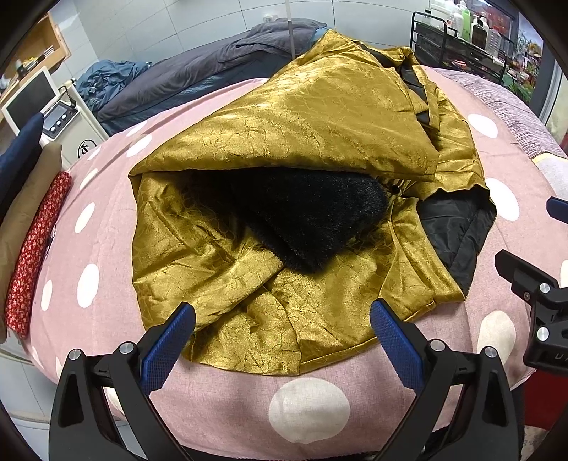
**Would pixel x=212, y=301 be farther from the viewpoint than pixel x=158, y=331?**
Yes.

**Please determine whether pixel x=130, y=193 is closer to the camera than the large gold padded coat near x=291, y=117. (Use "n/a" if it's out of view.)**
No.

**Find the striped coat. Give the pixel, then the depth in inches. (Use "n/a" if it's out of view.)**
n/a

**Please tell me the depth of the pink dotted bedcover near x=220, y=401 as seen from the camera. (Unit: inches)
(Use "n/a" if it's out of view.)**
6

